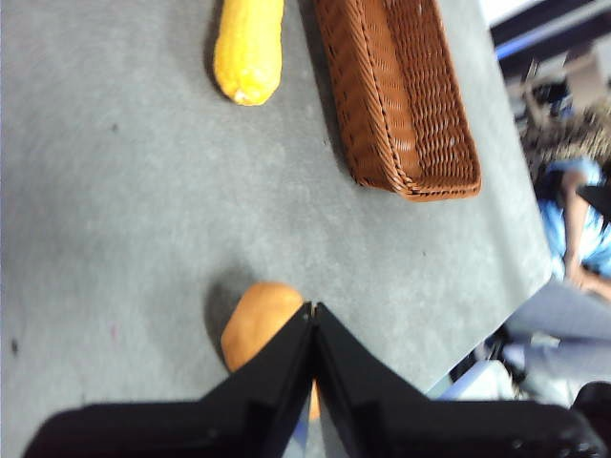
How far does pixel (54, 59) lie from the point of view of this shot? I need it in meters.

0.23m

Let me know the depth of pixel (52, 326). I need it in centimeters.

20cm

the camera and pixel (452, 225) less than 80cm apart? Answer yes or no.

Yes

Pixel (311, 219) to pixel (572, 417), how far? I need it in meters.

0.30m

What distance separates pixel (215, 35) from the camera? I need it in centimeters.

32cm

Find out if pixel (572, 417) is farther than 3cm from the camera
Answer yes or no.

Yes

